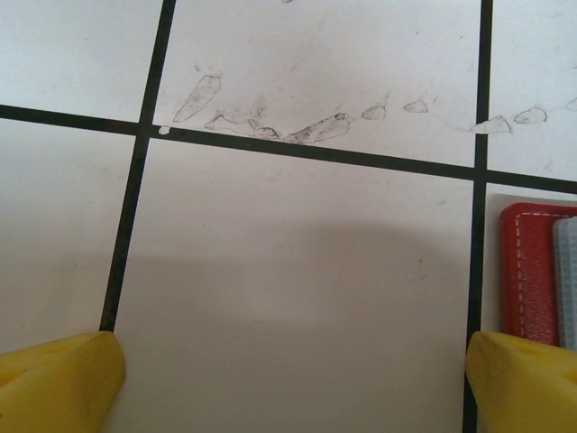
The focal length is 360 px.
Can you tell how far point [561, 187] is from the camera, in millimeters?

106 mm.

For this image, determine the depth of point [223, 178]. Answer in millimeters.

102 mm.

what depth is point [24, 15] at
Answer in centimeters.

10.7 cm.

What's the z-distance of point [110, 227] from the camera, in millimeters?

99 mm.

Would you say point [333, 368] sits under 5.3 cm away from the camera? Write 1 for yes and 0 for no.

0

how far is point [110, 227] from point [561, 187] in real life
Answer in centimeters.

13.2 cm.

